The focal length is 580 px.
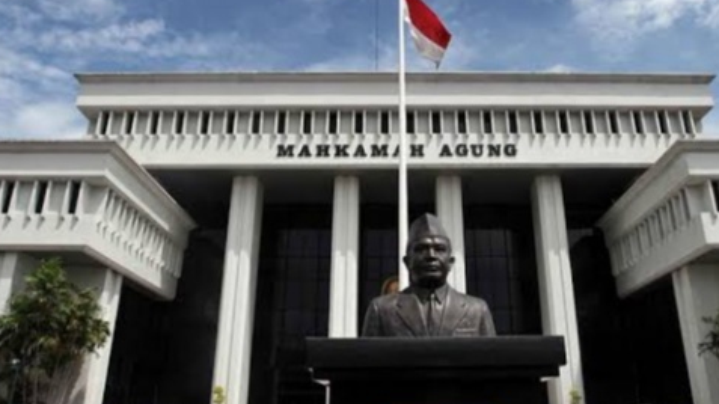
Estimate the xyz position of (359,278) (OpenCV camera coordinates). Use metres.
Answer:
(0.04, 5.21, 39.98)

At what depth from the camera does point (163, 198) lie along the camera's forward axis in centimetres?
3656

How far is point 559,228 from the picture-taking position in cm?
3587

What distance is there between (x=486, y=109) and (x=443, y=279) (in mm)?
32033

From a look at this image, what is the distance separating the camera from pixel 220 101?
38735 millimetres

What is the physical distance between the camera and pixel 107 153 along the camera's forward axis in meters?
30.3

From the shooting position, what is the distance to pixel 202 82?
39375mm

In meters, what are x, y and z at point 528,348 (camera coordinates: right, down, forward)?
(1.75, 1.52, 5.93)

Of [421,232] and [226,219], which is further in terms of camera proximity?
[226,219]

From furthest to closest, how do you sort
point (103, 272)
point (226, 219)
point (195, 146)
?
point (226, 219) → point (195, 146) → point (103, 272)

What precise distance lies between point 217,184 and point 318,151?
8.07 metres

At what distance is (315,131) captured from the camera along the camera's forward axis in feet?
125

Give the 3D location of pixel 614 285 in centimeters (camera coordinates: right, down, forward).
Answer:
(1740, 571, 3869)

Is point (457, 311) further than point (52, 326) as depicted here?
No

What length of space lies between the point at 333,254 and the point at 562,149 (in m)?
15.9

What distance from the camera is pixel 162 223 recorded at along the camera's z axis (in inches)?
1448

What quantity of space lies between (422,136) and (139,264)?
1854 centimetres

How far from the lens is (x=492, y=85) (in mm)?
38089

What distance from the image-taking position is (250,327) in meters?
36.2

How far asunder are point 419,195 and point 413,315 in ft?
113

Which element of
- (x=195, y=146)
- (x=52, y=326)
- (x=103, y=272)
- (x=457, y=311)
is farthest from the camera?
(x=195, y=146)

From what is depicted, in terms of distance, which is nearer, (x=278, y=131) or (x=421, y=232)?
(x=421, y=232)

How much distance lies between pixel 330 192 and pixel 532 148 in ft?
46.0
